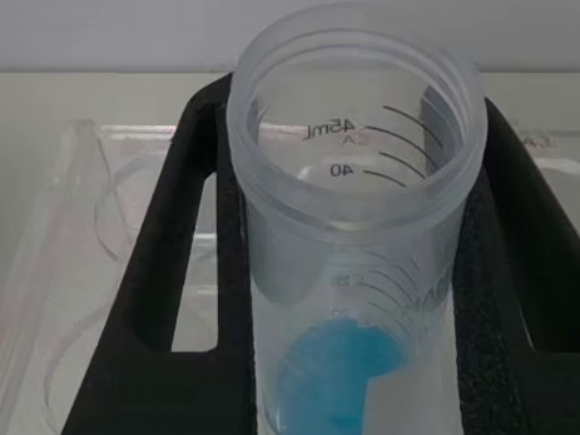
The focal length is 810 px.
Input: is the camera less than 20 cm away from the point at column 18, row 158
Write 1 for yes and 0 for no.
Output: 0
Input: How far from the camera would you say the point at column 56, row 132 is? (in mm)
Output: 286 mm
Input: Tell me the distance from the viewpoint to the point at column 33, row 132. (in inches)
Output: 11.3 in
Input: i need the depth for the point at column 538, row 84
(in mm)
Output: 279 mm
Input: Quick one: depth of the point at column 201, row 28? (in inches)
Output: 10.9 in
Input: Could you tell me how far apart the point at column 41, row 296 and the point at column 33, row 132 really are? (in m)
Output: 0.146 m
